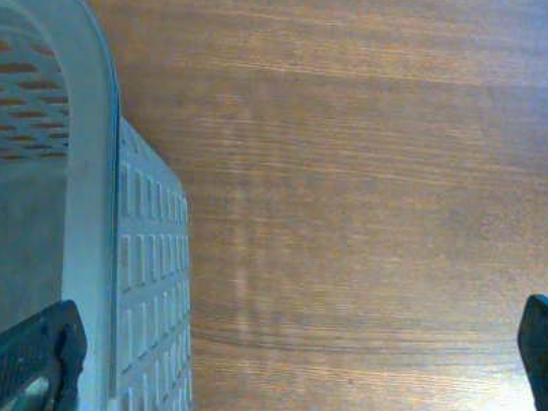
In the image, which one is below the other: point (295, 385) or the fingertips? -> point (295, 385)
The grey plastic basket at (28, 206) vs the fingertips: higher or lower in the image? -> higher
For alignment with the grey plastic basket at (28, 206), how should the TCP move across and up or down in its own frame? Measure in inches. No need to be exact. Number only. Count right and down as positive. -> (-11, 6)
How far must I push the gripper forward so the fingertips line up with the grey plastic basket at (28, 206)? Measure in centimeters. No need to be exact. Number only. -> 30
